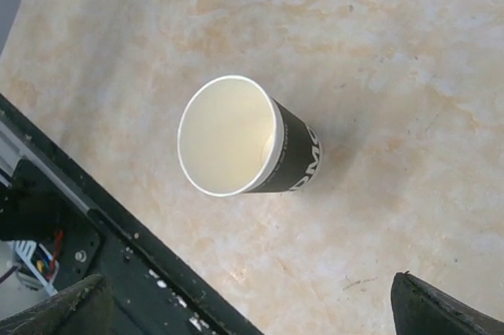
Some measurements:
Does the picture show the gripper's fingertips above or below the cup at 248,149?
In the picture, the gripper's fingertips are below the cup at 248,149.
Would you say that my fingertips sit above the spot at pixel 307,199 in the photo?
No.
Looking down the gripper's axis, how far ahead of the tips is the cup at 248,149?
The approach-axis offset between the TCP and the cup at 248,149 is 24.4 cm.
